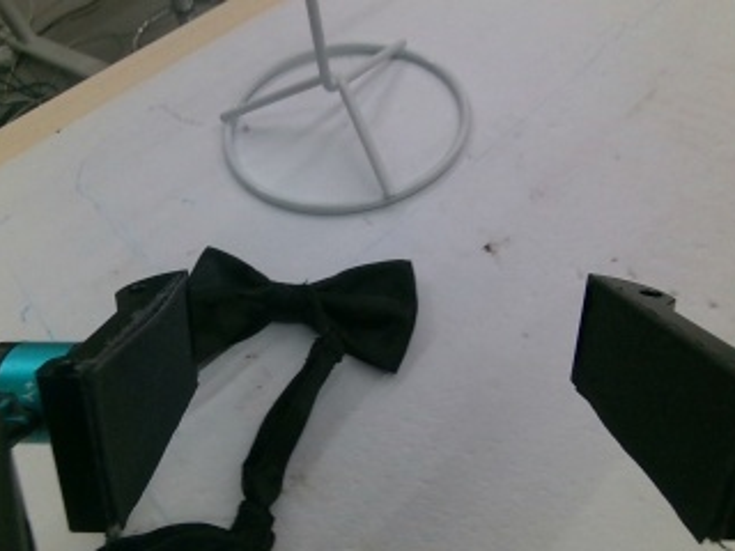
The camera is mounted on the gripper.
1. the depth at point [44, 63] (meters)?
1.475 meters from the camera.
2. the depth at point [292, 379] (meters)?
0.187 meters from the camera.
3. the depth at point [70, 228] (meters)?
0.255 meters from the camera.
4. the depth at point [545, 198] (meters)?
0.243 meters from the camera.
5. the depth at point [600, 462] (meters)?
0.178 meters from the camera.
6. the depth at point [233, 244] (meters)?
0.241 meters from the camera.
